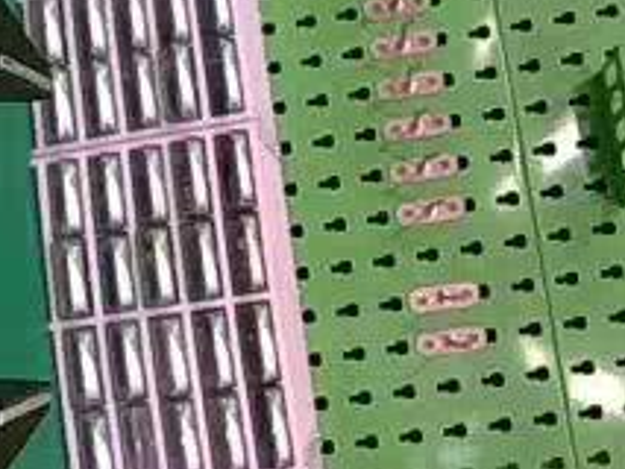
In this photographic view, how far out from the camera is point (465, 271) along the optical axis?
0.721 metres

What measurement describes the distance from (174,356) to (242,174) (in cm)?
18.1

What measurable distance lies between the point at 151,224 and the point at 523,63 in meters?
0.461

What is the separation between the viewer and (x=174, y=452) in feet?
1.918

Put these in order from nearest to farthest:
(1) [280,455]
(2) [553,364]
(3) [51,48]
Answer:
(1) [280,455]
(3) [51,48]
(2) [553,364]

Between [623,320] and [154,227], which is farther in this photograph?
[623,320]

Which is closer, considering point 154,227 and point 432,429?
point 154,227

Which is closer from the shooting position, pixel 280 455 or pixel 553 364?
pixel 280 455

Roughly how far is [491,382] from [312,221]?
0.911 ft

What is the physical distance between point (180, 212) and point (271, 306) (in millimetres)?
123

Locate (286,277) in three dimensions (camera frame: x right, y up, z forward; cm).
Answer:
(-2.7, -4.4, 65.8)

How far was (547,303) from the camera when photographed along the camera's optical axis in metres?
0.707

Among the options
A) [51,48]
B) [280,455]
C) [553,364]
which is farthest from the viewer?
[553,364]

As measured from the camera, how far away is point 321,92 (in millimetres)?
757

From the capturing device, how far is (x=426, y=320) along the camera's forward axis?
720 mm

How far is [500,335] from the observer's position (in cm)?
71.0

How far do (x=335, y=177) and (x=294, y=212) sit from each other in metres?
0.064

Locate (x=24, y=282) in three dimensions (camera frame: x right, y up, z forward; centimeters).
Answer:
(-26.3, -4.5, 58.2)

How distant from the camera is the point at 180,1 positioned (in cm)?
62.0

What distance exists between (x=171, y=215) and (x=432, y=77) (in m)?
0.353

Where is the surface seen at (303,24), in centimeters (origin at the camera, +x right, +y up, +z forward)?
(-1.0, 25.6, 77.5)

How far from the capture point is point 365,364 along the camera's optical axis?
2.374ft

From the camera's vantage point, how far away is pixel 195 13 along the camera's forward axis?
615 mm
